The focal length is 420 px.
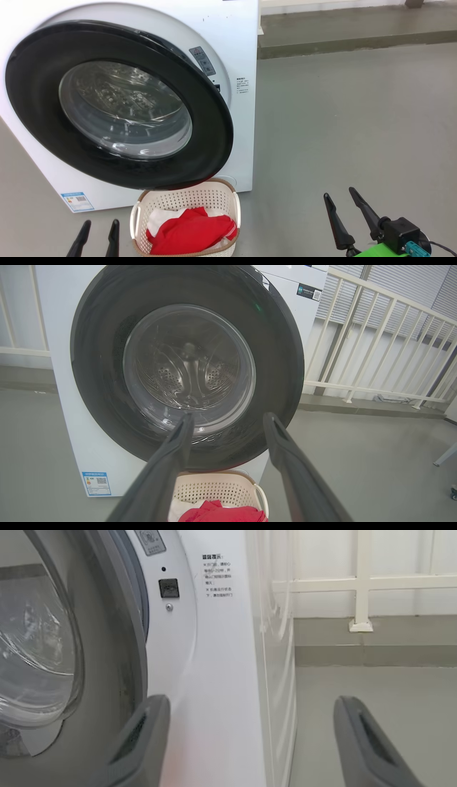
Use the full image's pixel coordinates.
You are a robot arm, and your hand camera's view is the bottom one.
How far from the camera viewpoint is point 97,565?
0.32 m

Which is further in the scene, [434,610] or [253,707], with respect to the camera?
[434,610]

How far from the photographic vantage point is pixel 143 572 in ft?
1.55

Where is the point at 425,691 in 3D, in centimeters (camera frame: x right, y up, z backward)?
(53.1, -8.9, -109.9)

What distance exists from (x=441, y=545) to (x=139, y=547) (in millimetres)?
1160

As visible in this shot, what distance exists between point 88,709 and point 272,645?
0.26 m

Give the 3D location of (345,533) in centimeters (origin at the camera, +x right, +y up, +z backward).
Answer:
(38.3, 41.0, -136.4)

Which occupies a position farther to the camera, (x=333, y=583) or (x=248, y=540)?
(x=333, y=583)

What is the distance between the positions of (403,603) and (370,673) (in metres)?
0.36

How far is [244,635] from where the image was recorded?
0.46m

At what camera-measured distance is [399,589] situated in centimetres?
129.8

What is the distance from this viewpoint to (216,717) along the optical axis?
19.93 inches

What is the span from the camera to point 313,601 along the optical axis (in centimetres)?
147.1

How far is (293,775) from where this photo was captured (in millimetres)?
842

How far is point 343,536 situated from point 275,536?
0.86 m

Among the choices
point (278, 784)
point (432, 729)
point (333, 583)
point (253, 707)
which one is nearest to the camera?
point (253, 707)

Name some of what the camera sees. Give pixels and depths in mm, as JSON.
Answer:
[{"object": "white railing", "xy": [365, 581], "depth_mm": 1308}]

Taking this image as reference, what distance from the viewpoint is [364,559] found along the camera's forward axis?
1276 millimetres
